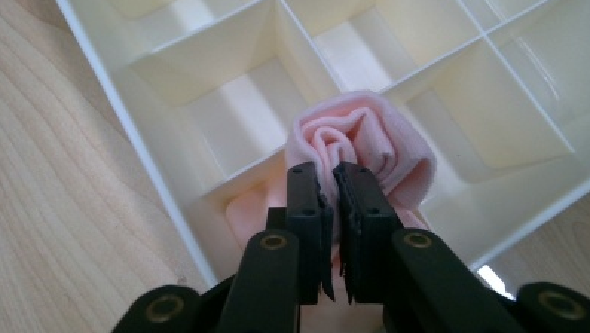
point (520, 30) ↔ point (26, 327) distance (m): 0.276
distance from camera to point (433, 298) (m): 0.053
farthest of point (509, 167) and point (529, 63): point (529, 63)
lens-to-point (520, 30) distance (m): 0.161
